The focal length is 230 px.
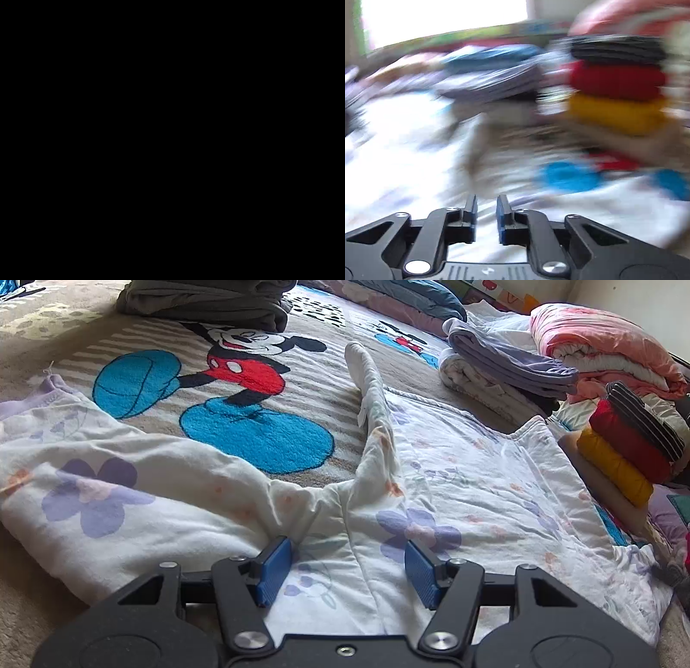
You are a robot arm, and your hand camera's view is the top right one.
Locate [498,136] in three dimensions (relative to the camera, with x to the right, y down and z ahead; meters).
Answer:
(-0.036, -0.006, 0.440)

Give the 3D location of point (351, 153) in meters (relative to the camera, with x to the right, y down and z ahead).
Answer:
(-0.308, 0.025, 0.354)

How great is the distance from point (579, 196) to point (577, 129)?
213 millimetres

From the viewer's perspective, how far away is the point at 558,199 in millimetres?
242

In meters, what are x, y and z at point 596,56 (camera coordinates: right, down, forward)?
(0.134, -0.138, 0.356)

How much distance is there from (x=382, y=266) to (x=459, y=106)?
1.649 feet

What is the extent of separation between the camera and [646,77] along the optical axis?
1.012 feet

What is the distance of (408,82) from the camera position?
1253 millimetres

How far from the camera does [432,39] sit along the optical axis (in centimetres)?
159.5

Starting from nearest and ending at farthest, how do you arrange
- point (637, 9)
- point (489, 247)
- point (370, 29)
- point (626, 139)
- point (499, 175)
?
1. point (489, 247)
2. point (499, 175)
3. point (626, 139)
4. point (637, 9)
5. point (370, 29)

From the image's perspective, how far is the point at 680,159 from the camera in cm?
29.7

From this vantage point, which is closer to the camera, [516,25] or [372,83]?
[372,83]

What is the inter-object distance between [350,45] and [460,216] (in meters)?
2.119

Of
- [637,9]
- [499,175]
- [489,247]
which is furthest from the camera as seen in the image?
[637,9]

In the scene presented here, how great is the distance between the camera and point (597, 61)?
357 mm

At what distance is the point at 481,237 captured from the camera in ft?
0.627

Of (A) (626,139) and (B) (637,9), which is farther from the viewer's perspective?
(B) (637,9)

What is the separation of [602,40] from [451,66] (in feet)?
3.592

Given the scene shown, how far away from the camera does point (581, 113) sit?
1.339ft

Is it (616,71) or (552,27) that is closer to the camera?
(616,71)

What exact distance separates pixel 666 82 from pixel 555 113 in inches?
9.32

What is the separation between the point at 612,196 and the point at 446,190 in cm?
18.9

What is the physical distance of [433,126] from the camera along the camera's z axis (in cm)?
53.1
